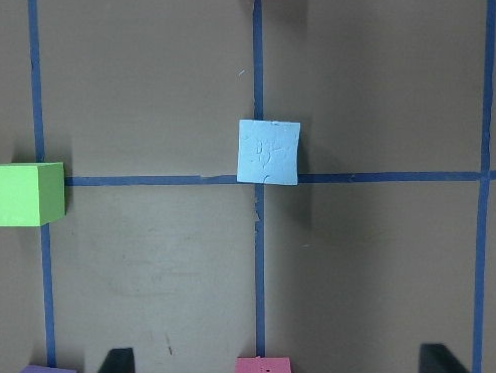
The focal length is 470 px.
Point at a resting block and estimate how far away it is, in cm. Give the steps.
Position in the image: (21, 194)
Endpoints: (21, 164), (21, 225)
Apparent span = 225 - 164 = 61 px
Real span: about 5.9 cm
Distance = focal length * real span / apparent span = 470 * 5.9 / 61 = 45.5 cm
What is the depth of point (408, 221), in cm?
50.7
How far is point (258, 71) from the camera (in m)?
0.492
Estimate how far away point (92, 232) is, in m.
0.520
